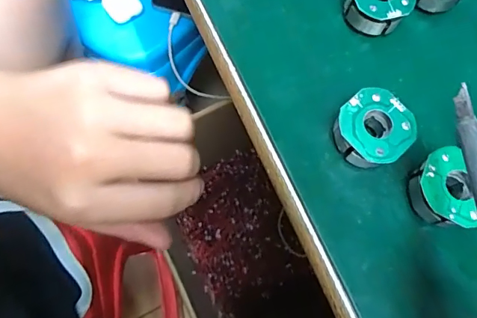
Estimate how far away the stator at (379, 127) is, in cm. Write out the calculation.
Edges: (332, 130), (417, 130)
Real size ≈ 3.7 cm
Size in pixels = 417 - 332 = 85 px
Focal length ≈ 430 px
Distance = focal length × real size / size in pixels = 430 × 3.7 / 85 = 18.7 cm
